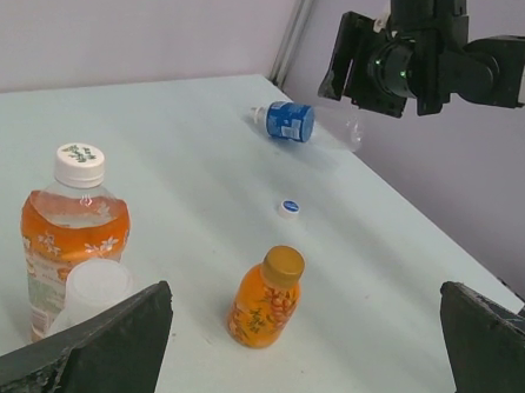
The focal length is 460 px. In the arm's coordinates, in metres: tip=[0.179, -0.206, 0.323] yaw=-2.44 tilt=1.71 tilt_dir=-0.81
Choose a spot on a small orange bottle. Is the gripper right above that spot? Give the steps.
Small orange bottle: at (267, 298)
Going straight down, the gripper lands: below the image
Offset right in the image ≈ 0.047 m
Offset up in the image ≈ 0.203 m
Image right, in the arm's axes = (cos(yaw), sin(yaw)) = (cos(-2.44), sin(-2.44)) = (-0.764, -0.645)
Image up, in the arm's axes = (-sin(yaw), cos(yaw)) = (0.645, -0.764)
Move = offset right × image right + offset up × image up = 0.047 × (-0.764, -0.645) + 0.203 × (0.645, -0.764) = (0.095, -0.185) m
Target = tip + move = (0.179, -0.206) + (0.095, -0.185) = (0.274, -0.391) m
Length of the move = √(0.095² + (-0.185)²) = 0.208 m
Lined up (within 0.02 m)? 0.208 ≥ 0.02, so no
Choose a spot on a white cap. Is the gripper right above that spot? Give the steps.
White cap: at (94, 290)
Going straight down, the gripper lands: below the image
Offset right in the image ≈ -0.078 m
Offset up in the image ≈ 0.055 m
Image right, in the arm's axes = (cos(yaw), sin(yaw)) = (cos(-2.44), sin(-2.44)) = (-0.764, -0.645)
Image up, in the arm's axes = (-sin(yaw), cos(yaw)) = (0.645, -0.764)
Move = offset right × image right + offset up × image up = -0.078 × (-0.764, -0.645) + 0.055 × (0.645, -0.764) = (0.095, 0.008) m
Target = tip + move = (0.179, -0.206) + (0.095, 0.008) = (0.274, -0.198) m
Length of the move = √(0.095² + 0.008²) = 0.095 m
Lined up (within 0.02 m)? 0.095 ≥ 0.02, so no
